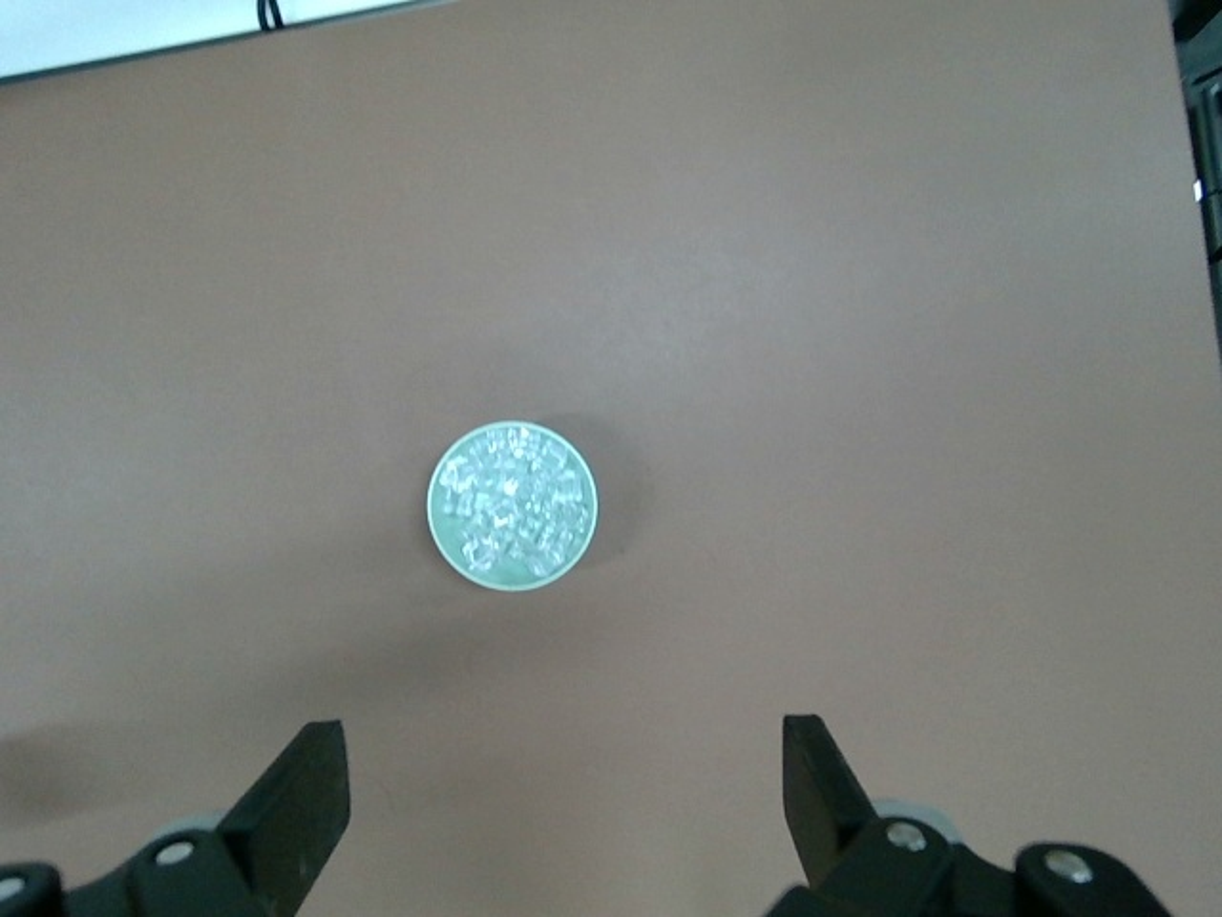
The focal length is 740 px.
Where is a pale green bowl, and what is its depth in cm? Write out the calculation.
Pixel: (514, 505)
Edges: (426, 506), (598, 506)
Size in the image = 598 − 426 = 172 px
Physical size ≈ 13.7 cm
Depth = focal length × physical size / size in the image = 740 × 13.7 / 172 = 58.9 cm
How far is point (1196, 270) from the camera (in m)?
0.656
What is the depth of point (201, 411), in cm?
61.6
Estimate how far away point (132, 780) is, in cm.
63.7
